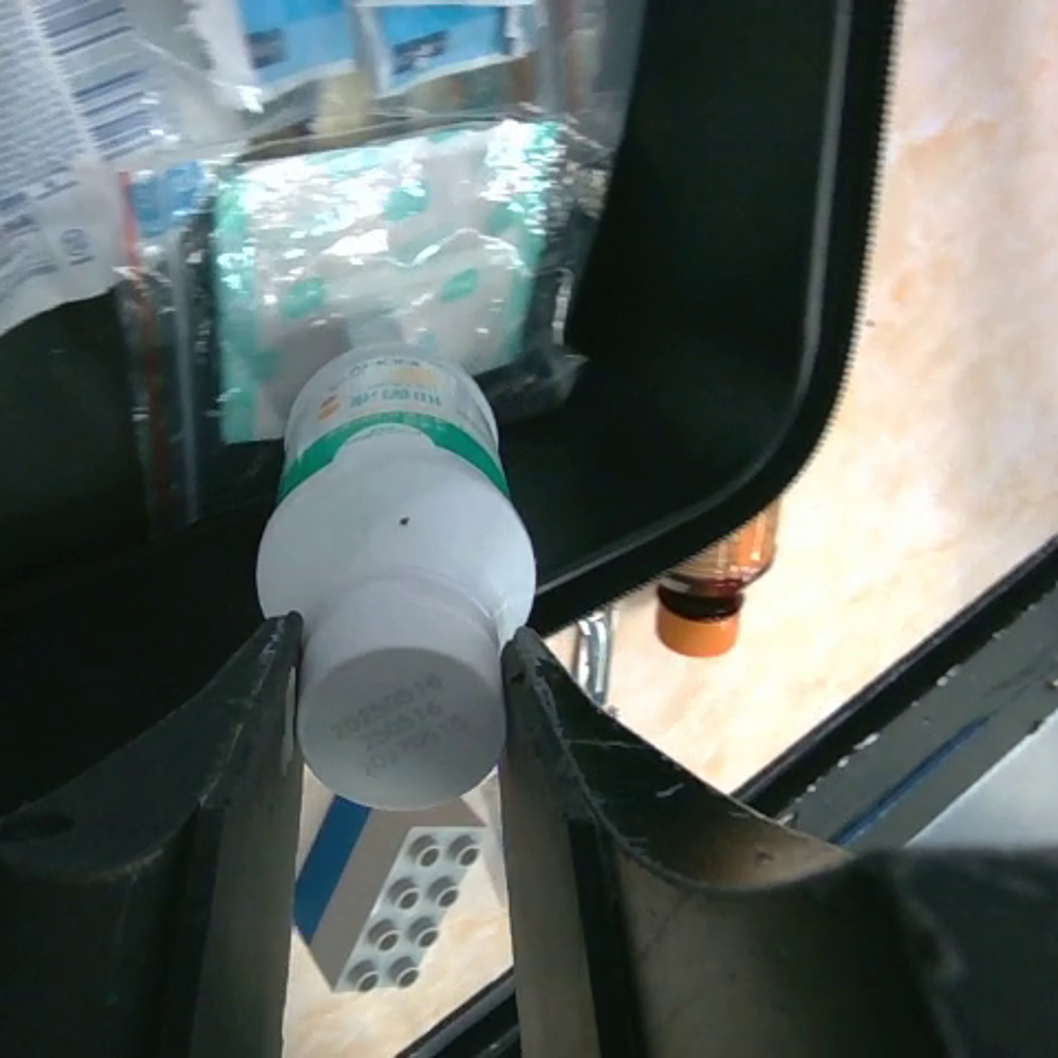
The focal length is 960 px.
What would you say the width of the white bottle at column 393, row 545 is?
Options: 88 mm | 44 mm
44 mm
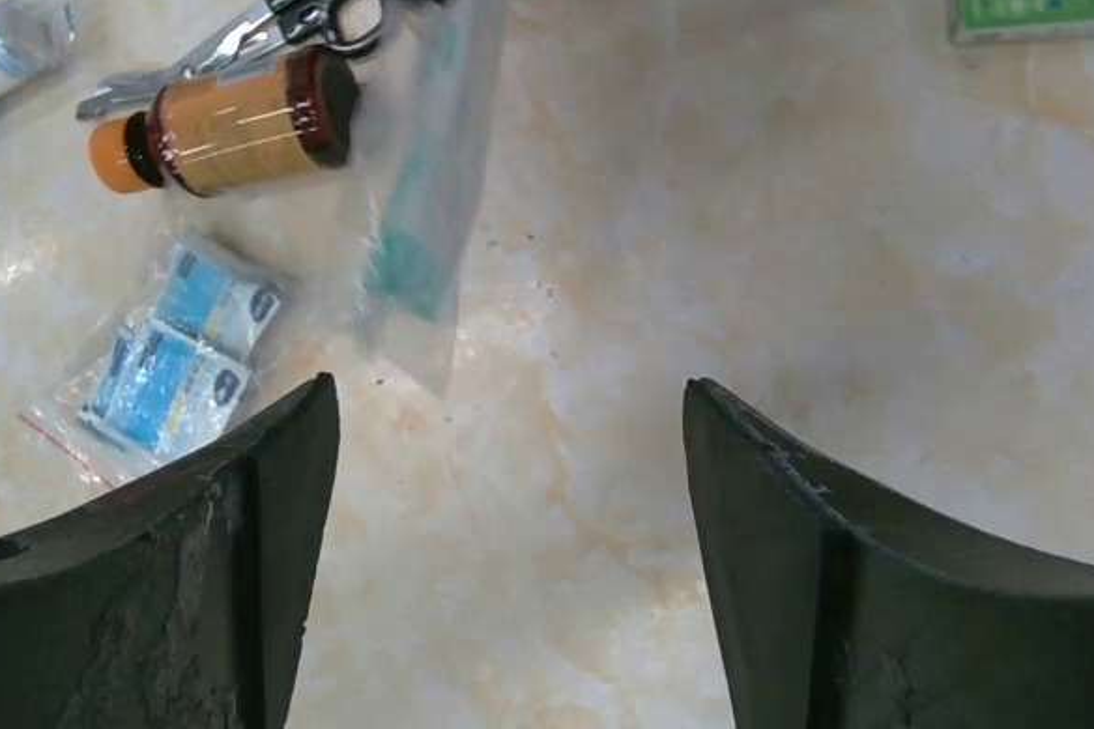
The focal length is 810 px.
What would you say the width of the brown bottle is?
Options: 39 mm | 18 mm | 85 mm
39 mm
